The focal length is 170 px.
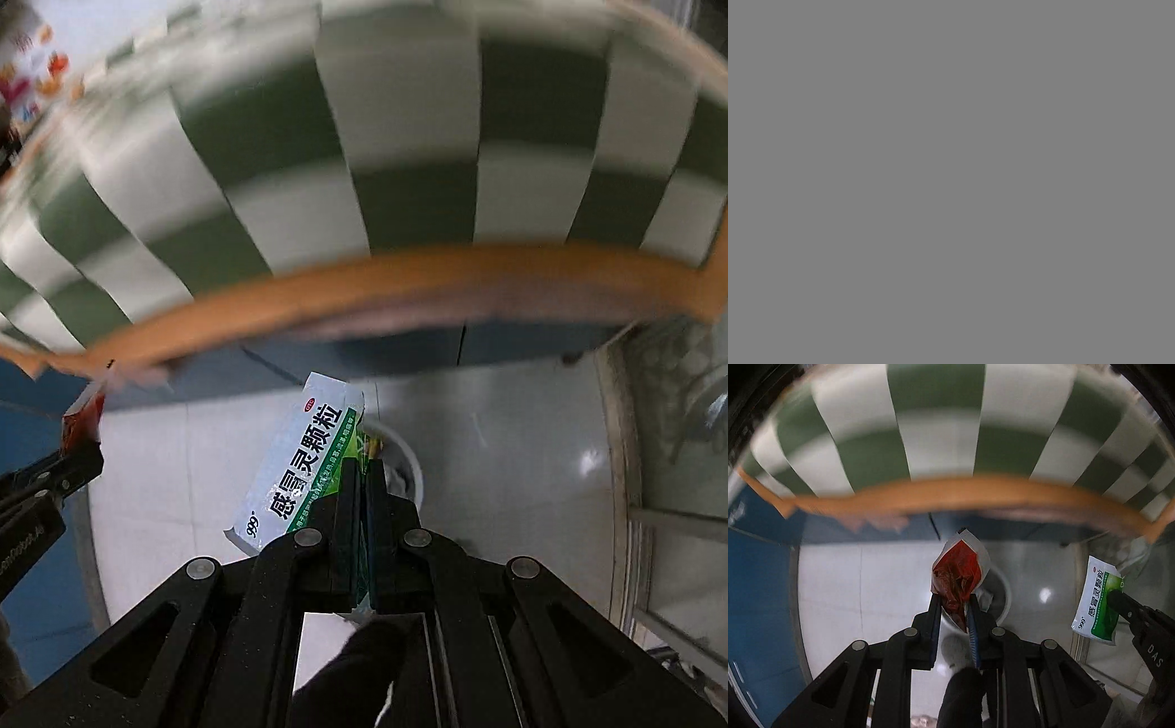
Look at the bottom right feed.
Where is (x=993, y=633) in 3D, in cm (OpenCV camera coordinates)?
(1.8, 3.7, 7.3)

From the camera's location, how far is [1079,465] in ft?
0.527

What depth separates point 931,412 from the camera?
11.7 centimetres

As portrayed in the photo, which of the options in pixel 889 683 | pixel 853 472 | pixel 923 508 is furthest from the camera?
pixel 923 508

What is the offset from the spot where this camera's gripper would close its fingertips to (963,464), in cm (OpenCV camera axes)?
(1.3, -14.3, 5.6)

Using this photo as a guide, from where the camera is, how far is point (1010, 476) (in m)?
0.203

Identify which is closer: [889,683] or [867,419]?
[889,683]

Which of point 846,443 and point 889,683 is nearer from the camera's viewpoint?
point 889,683

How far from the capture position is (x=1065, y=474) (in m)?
0.185

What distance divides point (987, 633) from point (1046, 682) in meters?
0.038

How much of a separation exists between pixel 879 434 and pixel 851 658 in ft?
0.619

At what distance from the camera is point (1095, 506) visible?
23.0 centimetres

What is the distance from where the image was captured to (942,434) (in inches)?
5.65

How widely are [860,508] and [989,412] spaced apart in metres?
0.220

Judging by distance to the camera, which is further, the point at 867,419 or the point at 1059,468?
the point at 1059,468

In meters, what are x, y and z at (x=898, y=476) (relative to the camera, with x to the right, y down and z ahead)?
(-0.071, -0.100, 0.194)

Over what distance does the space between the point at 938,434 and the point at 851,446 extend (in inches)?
3.87

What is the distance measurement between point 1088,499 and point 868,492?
0.356 m

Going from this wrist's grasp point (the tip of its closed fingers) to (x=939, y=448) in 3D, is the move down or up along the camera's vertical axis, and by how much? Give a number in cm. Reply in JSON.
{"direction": "up", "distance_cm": 15.1}

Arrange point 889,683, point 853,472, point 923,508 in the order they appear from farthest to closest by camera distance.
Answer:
point 923,508 → point 853,472 → point 889,683

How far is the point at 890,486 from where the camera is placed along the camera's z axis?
0.208 meters

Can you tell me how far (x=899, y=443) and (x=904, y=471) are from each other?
43 millimetres

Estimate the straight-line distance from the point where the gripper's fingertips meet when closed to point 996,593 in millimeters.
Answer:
533

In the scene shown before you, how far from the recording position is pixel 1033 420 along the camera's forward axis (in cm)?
11.6

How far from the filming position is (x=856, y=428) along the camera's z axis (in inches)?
4.61

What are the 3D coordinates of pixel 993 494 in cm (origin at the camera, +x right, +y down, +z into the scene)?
(5.5, -8.5, 22.7)

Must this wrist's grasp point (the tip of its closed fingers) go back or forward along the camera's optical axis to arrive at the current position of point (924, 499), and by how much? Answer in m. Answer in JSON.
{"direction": "forward", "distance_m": 0.099}
